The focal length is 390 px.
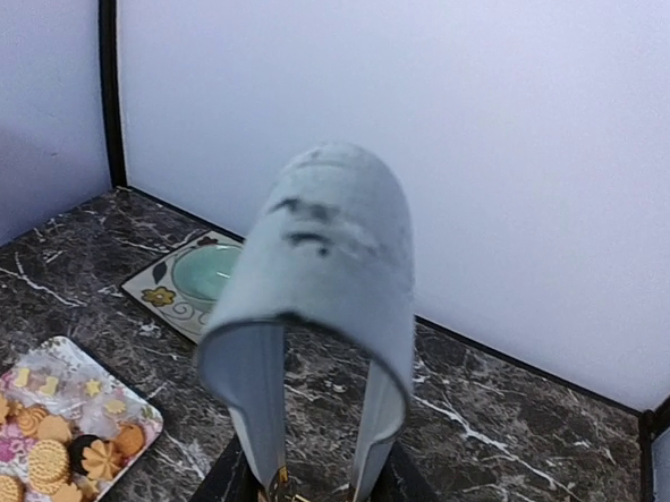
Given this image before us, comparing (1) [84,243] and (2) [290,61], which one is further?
(1) [84,243]

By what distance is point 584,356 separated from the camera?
48.7 centimetres

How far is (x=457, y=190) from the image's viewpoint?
0.485m

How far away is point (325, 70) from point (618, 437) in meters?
0.669

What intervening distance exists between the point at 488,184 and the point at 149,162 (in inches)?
26.28

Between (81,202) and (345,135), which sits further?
(81,202)

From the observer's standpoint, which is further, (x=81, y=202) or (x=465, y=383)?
(x=81, y=202)

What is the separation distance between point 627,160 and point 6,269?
932mm

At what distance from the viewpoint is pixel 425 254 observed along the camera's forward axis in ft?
1.794

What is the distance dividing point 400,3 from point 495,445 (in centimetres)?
54.7

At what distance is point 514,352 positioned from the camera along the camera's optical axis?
1.778 feet

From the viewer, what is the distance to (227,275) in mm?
523

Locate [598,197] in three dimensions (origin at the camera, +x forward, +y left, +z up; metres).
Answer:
(0.397, -0.321, 0.065)

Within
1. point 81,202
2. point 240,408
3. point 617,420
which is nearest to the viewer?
point 240,408

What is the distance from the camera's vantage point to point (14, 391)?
332 mm

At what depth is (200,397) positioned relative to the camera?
0.407 m

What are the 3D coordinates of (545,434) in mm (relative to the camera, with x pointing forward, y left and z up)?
(418, -278, -237)

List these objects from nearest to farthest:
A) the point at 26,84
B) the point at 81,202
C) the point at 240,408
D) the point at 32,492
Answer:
the point at 240,408 → the point at 32,492 → the point at 26,84 → the point at 81,202

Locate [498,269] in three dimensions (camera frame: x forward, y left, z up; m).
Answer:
(0.503, -0.225, -0.024)

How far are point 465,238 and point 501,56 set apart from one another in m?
0.242

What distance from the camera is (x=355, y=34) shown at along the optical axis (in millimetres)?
449

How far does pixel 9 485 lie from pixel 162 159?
0.646 metres

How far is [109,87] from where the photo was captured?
2.241 ft
